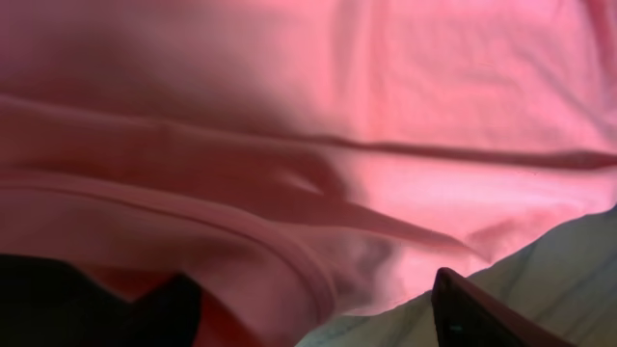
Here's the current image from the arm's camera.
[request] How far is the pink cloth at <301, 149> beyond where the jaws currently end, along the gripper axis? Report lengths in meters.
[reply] 0.044 m.
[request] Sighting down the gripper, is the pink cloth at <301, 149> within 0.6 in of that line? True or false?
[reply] False.
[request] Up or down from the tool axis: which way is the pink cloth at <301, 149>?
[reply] Up.
